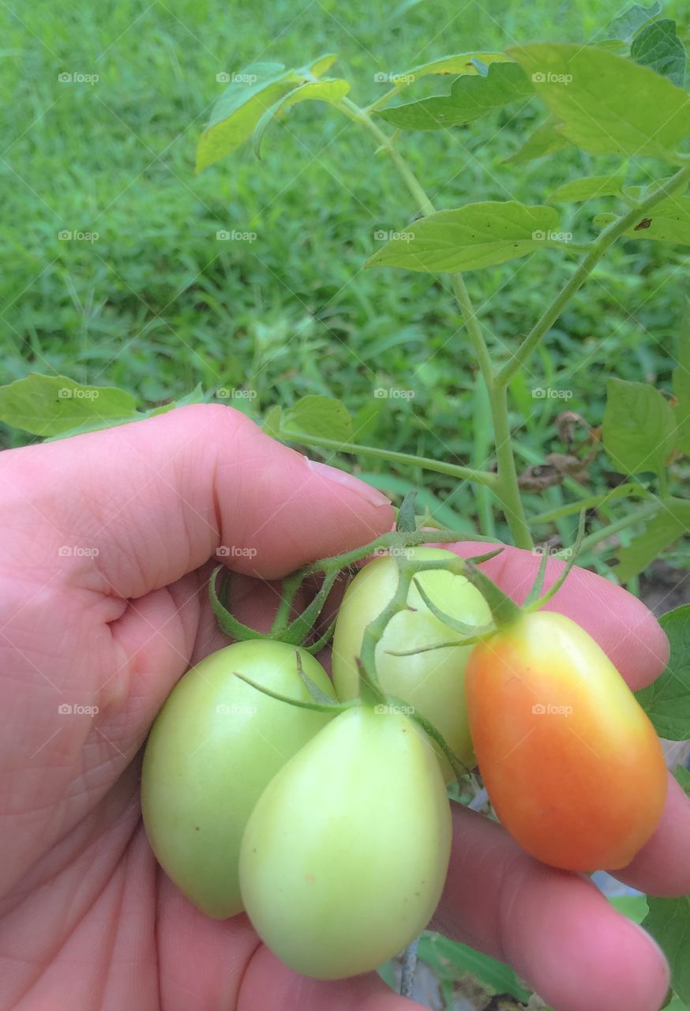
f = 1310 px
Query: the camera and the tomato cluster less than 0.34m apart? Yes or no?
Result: yes
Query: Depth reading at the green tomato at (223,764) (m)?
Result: 0.265
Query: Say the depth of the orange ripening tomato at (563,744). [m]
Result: 0.242
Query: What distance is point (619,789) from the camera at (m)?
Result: 0.242
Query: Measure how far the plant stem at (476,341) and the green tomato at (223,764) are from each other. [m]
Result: 0.118
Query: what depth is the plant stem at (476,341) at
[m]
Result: 0.315
